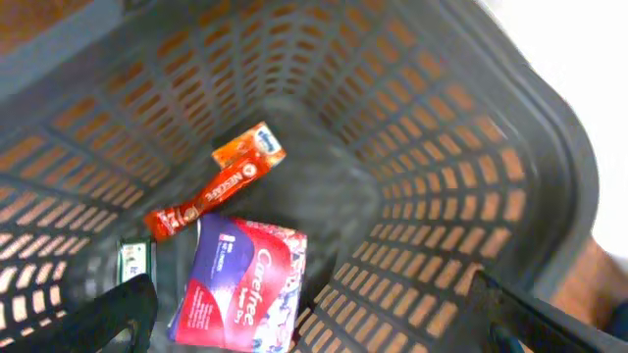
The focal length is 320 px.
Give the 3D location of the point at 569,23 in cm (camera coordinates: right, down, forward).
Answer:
(31.4, -19.0, 38.9)

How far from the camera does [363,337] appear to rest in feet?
0.884

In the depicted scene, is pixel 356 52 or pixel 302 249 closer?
pixel 356 52

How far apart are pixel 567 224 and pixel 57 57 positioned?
309 millimetres

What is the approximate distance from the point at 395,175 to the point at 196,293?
0.256m

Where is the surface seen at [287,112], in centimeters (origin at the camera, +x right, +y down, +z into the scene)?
(-3.6, -8.6, 42.1)

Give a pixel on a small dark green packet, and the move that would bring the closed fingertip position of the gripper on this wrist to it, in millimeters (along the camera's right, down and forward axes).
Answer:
(132, 260), offset (-195, 56, 245)

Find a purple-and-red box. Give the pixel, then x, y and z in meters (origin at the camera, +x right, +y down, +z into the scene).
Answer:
[245,284], at (-0.072, 0.112, 0.330)

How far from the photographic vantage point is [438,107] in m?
0.269

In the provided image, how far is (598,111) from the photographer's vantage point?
43.6 cm

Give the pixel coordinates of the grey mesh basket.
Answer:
(471, 176)

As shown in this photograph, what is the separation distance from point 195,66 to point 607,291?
0.752 metres

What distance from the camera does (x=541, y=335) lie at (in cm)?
6.6

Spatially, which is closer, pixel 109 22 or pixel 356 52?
pixel 109 22

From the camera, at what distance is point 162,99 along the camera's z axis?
0.241 meters

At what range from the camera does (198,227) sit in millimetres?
354

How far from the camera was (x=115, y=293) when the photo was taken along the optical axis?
0.256ft

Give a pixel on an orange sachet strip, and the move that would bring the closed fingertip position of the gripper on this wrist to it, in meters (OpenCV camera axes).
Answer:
(221,181), offset (-0.107, -0.028, 0.272)

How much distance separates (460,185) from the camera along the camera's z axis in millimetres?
299

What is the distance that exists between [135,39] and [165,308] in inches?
11.83

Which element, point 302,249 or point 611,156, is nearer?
point 302,249
